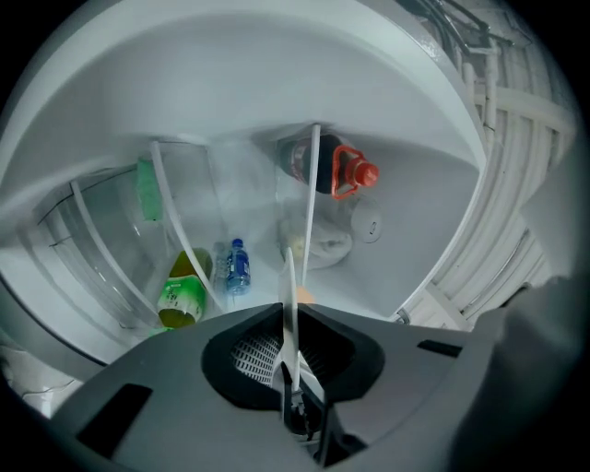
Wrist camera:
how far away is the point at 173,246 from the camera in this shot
Roughly 39.6 cm.

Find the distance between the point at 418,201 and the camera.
Roughly 21.6 cm.

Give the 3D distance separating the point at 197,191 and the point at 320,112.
Roughly 41.7 cm.

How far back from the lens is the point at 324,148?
Roughly 18.9 cm.

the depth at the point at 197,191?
Roughly 37.1 cm.

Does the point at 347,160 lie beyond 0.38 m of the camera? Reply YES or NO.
NO.

